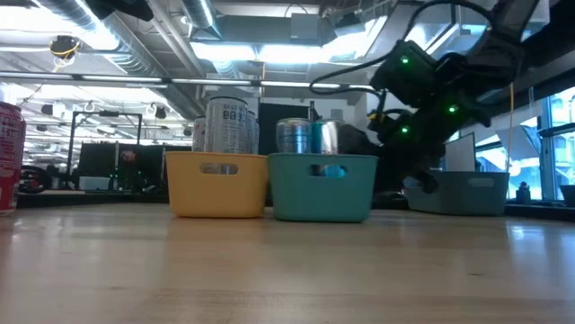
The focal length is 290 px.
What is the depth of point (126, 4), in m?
0.326
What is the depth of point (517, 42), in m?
0.366
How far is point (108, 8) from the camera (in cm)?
40.8
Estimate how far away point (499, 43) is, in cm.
36.1
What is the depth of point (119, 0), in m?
0.323
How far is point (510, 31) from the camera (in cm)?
37.3
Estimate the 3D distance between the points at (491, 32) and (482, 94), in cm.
7.5
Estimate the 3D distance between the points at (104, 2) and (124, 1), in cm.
3.8
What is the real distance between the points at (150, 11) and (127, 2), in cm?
2.4
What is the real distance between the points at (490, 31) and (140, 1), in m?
0.427
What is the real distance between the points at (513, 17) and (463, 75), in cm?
9.5
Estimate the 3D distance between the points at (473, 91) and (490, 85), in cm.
2.1
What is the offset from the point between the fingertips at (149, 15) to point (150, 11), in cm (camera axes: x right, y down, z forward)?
0.3, -0.3, -0.5
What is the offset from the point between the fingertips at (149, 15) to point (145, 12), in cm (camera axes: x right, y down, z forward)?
-0.2, -0.1, -0.7
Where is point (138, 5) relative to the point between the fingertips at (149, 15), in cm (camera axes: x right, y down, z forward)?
-0.7, -0.6, -1.1
